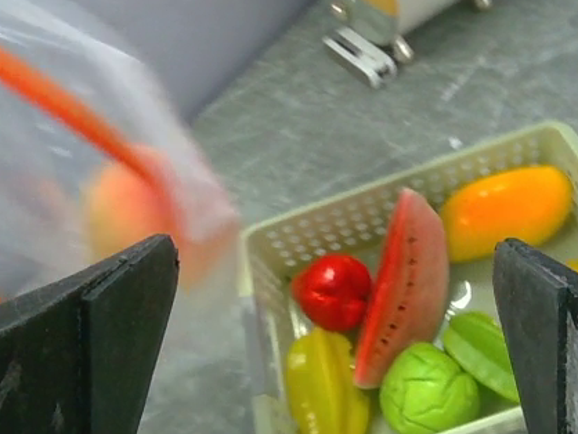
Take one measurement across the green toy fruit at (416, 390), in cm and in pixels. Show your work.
Physical size ≈ 6.4 cm
Opposite edges: (380, 404), (466, 373)
Size in the image = sqrt((466 - 380)^2 + (404 - 373)^2) = 91 px
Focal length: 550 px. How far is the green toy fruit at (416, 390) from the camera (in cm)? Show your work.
Depth = focal length * physical size / size in the image = 550 * 6.4 / 91 = 38.7 cm
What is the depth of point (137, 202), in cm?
23.6
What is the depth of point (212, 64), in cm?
72.9
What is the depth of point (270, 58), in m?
0.735
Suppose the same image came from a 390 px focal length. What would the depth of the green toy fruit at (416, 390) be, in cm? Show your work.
Depth = focal length * physical size / size in the image = 390 * 6.4 / 91 = 27.4 cm
